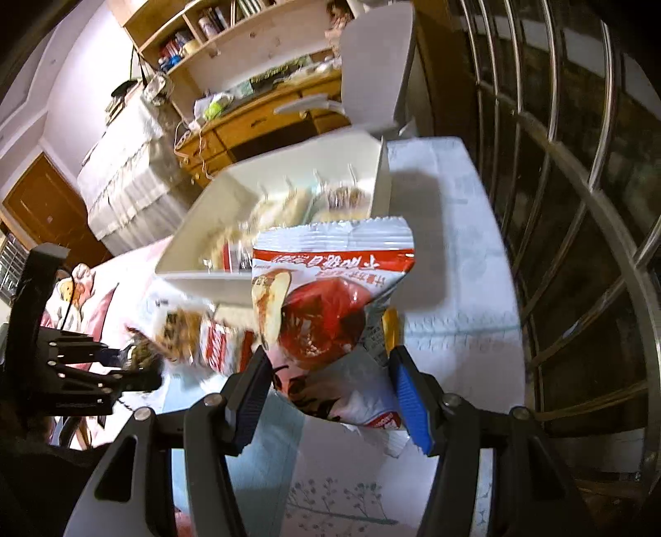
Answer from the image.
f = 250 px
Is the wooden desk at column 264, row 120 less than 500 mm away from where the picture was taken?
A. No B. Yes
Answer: A. No
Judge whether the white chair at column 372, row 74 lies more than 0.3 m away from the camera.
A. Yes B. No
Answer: A. Yes
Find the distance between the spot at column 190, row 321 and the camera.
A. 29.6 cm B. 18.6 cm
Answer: A. 29.6 cm
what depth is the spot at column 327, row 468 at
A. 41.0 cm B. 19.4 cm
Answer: B. 19.4 cm
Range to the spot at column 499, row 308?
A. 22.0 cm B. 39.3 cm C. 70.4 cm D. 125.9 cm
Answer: A. 22.0 cm
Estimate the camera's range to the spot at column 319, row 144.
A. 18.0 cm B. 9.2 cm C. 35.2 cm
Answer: C. 35.2 cm
